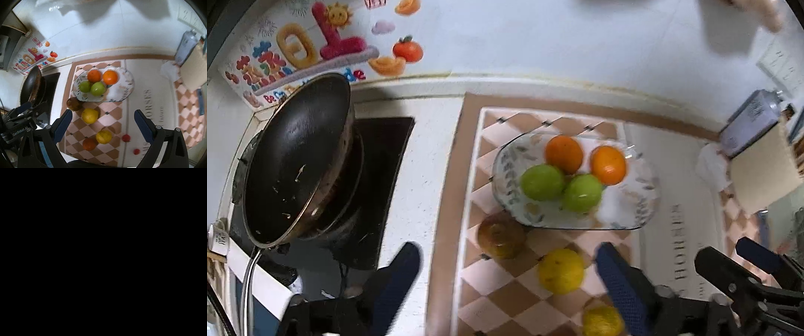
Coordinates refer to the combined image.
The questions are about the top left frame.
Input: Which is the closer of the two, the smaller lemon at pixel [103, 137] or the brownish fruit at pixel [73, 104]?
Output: It's the smaller lemon.
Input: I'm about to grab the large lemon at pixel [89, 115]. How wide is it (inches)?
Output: Looks like 2.6 in.
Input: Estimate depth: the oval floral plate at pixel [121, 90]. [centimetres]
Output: 32.6 cm from the camera.
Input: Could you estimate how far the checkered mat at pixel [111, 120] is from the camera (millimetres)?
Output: Looks like 300 mm.
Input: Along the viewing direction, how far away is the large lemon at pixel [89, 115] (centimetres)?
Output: It's about 27.3 cm away.
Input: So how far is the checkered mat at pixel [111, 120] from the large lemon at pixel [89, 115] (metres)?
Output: It's about 0.089 m.
